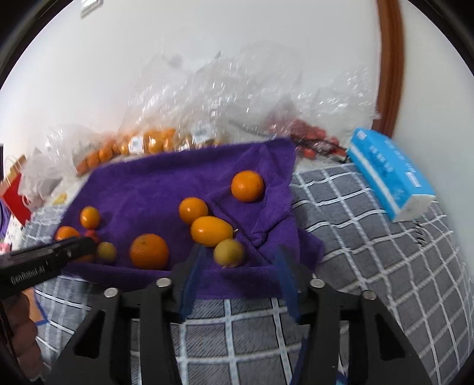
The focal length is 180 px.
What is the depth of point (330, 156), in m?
0.29
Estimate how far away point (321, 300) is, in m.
0.06
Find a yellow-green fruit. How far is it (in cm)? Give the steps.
Location: (229, 252)
Edges: (216, 246), (242, 260)
Size in the image = sqrt((242 - 216)**2 + (260 - 246)**2) = 30 px
Physical size ~ 2.7 cm
Distance = focal length * physical size / size in the image = 180 * 2.7 / 30 = 16.2 cm
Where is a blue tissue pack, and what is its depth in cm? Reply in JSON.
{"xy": [388, 175], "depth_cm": 18.1}
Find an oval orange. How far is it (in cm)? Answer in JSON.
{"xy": [211, 231], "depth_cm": 17.1}
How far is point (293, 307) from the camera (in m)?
0.07
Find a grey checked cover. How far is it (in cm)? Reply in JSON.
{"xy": [370, 237], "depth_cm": 16.6}
